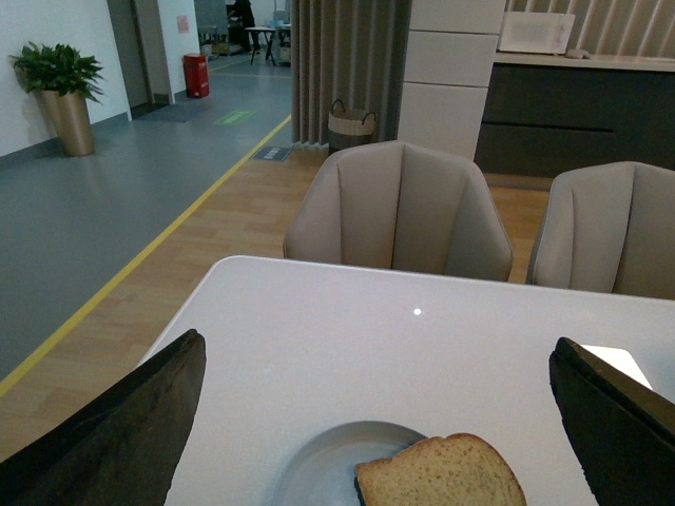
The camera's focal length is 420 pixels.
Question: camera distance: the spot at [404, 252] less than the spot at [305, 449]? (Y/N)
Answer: N

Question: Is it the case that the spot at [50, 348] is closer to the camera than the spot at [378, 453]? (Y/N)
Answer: N

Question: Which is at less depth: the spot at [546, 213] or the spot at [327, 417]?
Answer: The spot at [327, 417]

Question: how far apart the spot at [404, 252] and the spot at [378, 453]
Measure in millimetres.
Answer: 554 mm

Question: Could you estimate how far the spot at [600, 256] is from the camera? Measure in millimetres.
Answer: 865 mm

